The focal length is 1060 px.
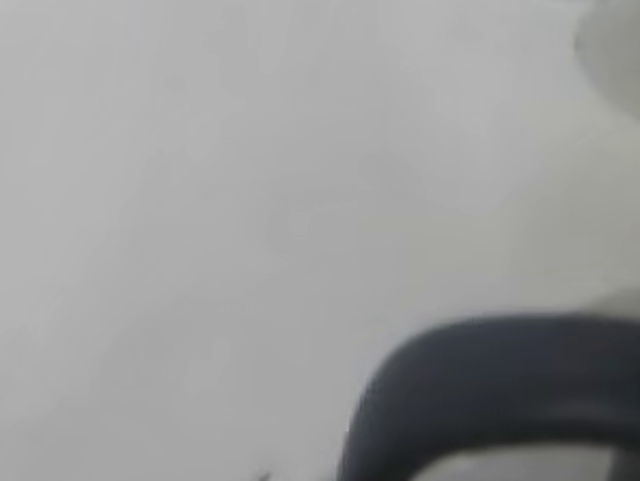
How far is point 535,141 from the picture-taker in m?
0.23

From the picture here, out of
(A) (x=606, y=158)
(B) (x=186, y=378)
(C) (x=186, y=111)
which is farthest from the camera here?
(C) (x=186, y=111)

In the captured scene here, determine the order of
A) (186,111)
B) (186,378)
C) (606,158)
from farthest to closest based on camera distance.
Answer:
(186,111) > (606,158) > (186,378)

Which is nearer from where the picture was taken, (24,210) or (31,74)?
(24,210)

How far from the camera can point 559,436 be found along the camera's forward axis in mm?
96

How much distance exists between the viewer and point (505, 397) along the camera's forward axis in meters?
0.10

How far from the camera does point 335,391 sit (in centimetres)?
18.6

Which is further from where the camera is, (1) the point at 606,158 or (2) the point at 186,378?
(1) the point at 606,158

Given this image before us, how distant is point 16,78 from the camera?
271 mm

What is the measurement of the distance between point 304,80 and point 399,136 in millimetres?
33

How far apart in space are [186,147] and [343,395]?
8.2 centimetres

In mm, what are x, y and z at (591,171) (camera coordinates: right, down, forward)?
(56, -14, 218)

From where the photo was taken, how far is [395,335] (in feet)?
0.64

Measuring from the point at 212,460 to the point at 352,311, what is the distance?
0.04 meters

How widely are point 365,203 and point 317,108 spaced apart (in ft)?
0.12

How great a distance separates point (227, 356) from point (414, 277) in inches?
1.54

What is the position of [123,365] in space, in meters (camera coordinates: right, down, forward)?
(-0.036, 0.023, 0.197)

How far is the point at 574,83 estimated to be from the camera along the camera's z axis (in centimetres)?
24.0

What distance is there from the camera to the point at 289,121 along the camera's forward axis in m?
0.24

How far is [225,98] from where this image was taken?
0.25 metres

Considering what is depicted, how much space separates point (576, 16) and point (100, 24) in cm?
12.2

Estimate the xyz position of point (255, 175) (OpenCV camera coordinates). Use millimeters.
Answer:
(-14, -14, 231)

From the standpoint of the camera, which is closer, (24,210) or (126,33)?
(24,210)
